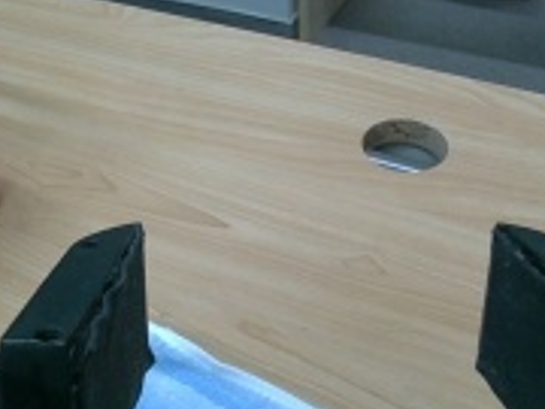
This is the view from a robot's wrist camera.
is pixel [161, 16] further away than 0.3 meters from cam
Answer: Yes
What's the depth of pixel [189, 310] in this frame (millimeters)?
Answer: 301 millimeters
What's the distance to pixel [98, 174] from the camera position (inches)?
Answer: 14.8 inches
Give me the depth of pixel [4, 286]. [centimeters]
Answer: 31.5 centimeters
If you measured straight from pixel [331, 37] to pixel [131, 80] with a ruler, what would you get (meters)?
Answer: 1.240 meters
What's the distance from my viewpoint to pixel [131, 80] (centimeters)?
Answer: 44.7 centimeters
